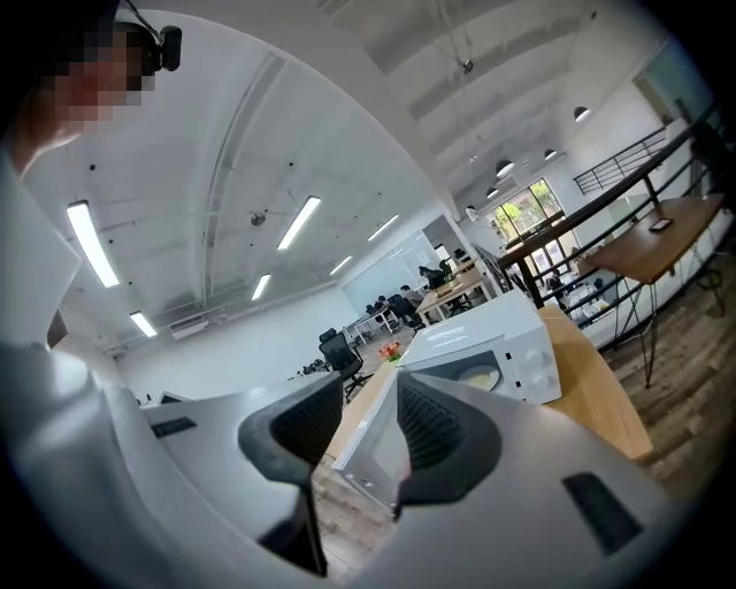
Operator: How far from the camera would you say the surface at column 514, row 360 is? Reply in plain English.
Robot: 0.34 m or so.
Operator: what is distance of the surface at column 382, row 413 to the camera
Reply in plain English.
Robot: Looks like 0.39 m.
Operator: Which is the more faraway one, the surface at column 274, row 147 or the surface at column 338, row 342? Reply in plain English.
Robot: I think the surface at column 338, row 342.
